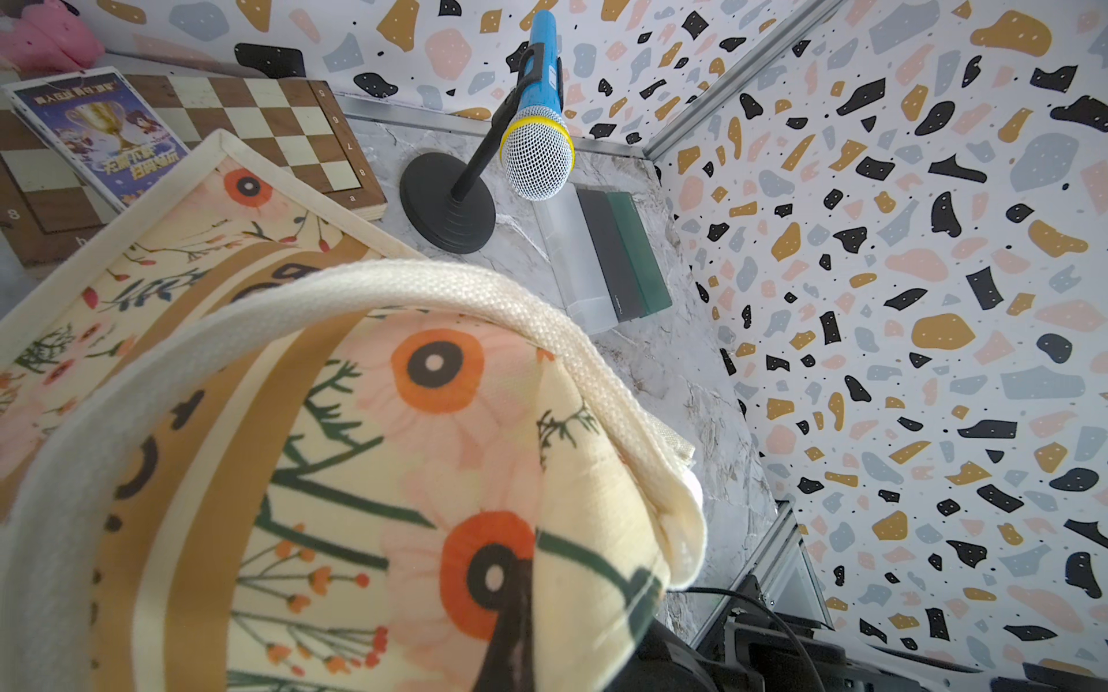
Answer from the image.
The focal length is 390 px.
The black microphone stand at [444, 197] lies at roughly 44.0 cm from the camera.
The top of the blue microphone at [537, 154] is 22.0 cm above the table.
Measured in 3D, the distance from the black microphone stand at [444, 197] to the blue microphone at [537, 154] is 21.3 cm.
